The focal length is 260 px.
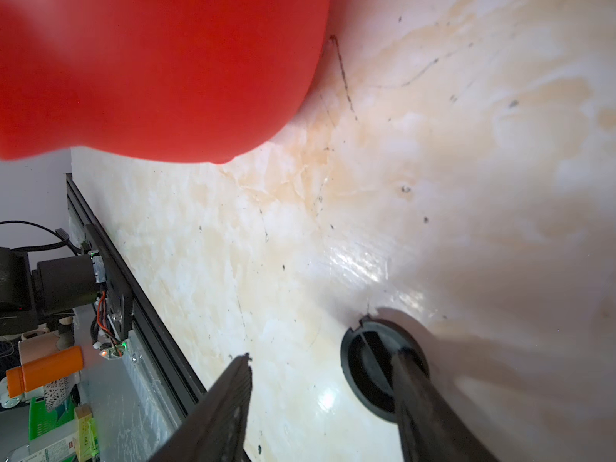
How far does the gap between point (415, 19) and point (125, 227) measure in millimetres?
354

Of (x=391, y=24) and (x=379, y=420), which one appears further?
(x=379, y=420)

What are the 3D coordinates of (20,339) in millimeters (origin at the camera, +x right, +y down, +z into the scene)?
(-690, 244, 665)

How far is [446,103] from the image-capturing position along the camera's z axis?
0.262 feet

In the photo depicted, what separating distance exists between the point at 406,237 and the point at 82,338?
777mm

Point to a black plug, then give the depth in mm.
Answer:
[372,368], 107 mm

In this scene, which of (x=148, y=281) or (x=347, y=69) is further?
(x=148, y=281)

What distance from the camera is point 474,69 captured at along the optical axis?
74mm

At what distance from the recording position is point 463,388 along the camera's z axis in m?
0.087

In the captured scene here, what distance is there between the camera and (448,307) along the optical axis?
0.087 m

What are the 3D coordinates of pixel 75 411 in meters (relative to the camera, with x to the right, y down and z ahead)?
(-0.546, 0.397, 0.653)

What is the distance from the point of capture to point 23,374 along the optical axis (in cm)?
58.3

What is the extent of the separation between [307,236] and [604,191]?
0.327 ft

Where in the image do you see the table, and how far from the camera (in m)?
(480, 160), 0.076 m

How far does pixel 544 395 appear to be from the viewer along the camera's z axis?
7.2 cm

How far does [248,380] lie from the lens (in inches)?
3.83

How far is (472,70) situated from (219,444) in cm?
12.5

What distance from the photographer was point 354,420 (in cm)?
12.0

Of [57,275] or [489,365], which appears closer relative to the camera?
[489,365]
